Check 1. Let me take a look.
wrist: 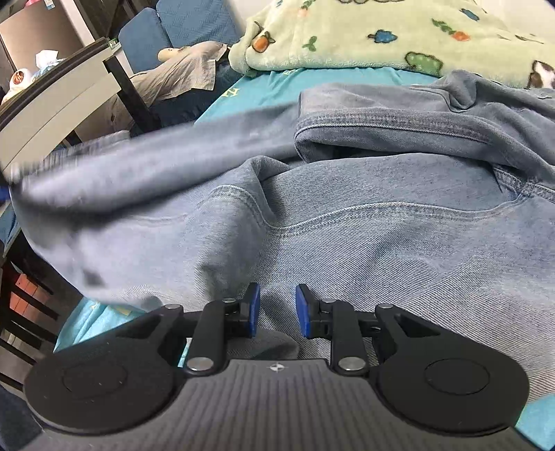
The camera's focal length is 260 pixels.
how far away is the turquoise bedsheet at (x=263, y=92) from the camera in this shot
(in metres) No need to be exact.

0.50 m

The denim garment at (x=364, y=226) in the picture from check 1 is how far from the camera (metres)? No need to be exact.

0.16 m

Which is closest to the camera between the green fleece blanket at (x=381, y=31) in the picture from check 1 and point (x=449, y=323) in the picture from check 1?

Point (x=449, y=323) in the picture from check 1

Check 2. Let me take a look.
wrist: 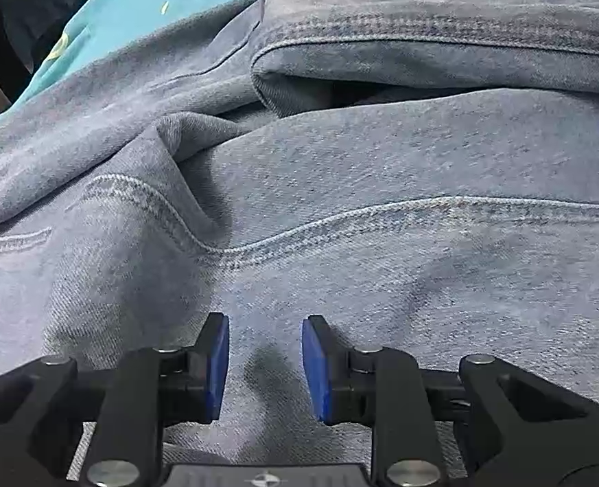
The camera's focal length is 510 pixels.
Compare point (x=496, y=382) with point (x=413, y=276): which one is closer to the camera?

Point (x=496, y=382)

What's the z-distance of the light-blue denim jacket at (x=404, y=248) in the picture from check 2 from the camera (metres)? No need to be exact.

0.17 m

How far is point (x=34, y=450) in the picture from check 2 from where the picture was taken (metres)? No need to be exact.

0.06 m

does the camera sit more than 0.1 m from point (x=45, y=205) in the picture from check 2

Yes

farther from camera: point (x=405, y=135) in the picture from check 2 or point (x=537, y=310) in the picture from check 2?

Point (x=405, y=135) in the picture from check 2

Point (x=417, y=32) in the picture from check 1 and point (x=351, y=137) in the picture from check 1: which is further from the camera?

Point (x=417, y=32) in the picture from check 1

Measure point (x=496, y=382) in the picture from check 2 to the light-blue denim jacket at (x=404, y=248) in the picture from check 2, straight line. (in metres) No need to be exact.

0.09 m

